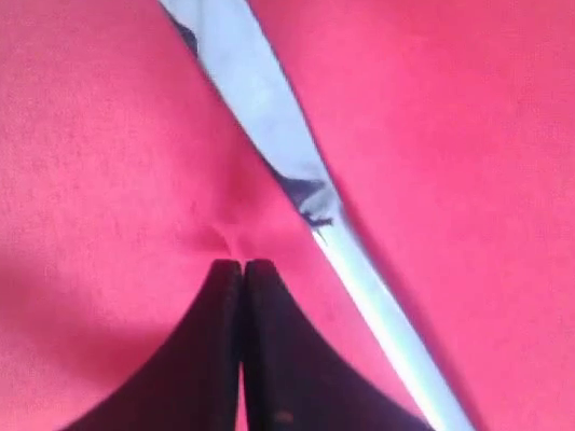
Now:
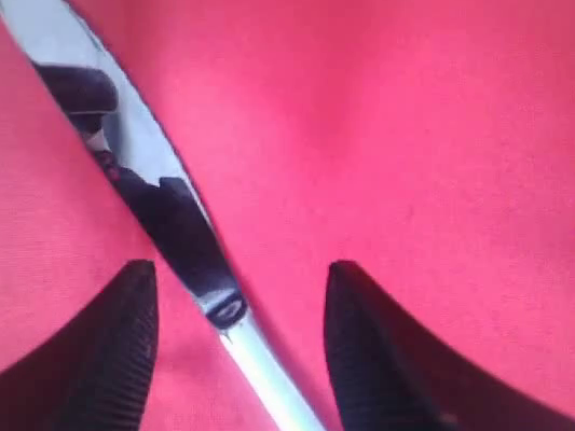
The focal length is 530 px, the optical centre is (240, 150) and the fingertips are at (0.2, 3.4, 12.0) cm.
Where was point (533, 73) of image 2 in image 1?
out of view
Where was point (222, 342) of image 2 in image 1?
[315, 239]
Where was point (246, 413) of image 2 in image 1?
[337, 309]
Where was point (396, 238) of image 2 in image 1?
[502, 139]
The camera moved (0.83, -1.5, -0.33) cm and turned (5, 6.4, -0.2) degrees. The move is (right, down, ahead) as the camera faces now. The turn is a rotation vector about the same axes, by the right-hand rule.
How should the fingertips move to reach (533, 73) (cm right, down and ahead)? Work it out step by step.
Match in image 1: out of view, so can't triangulate
Depth by eye ≈ 14.8 cm
Right of the camera = (x − centre x) × depth / focal length = (533 − 240) × 14.8 / 530 = 8.2 cm
Down from the camera = (y − centre y) × depth / focal length = (73 − 150) × 14.8 / 530 = -2.2 cm
From the fingertips = (right, down, depth) − fingertips = (8.2, -2.2, 14.8) − (0.2, 3.4, 12.0) = (8.0, -5.6, 2.8) cm
Would the fingertips close on that exact spot? no
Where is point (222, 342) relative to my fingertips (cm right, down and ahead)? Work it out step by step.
Match in image 1: (315, 239)
Lens distortion: small
Without the rotation = (315, 239) rotated by (-5, -6.4, 0.2) degrees = (256, 286)
Shift in y = 286 − 342 = -56 px
Pixels from centre = 286 − 150 = 136 px
Depth = (focal length × move down − pixels from centre × move ahead) / shift = (530 × (-1.5) − 136 × (-0.33)) / (-56) = (-795 − (-44.88)) / (-56) = -750.12 / (-56) = 13.4 cm
Right of the camera = (x − centre x) × depth / focal length = (222 − 240) × 13.4 / 530 = -0.5 cm
Down from the camera = (y − centre y) × depth / focal length = (342 − 150) × 13.4 / 530 = 4.9 cm
From the fingertips = (right, down, depth) − fingertips = (-0.5, 4.9, 13.4) − (0.2, 3.4, 12.0) = (-0.7, 1.5, 1.4) cm
Would the fingertips close on that exact spot? no
